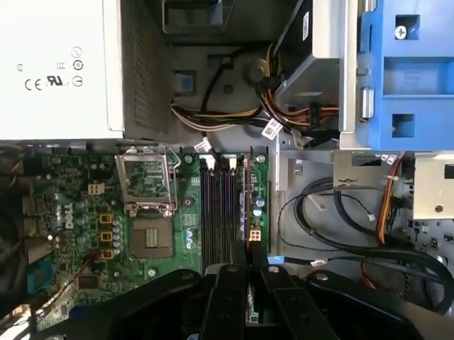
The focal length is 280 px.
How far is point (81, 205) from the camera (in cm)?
27.1
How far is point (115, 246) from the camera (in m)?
0.275
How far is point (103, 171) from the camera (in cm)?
27.6
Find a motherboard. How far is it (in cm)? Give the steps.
Location: (79, 207)
Edge pixels: (49, 241), (267, 230)
Apparent span = sqrt((267 - 49)**2 + (241 - 230)**2) = 218 px
Physical span ~ 22.2 cm
Distance from the camera = focal length * physical span / apparent span = 280 * 22.2 / 218 = 28.5 cm
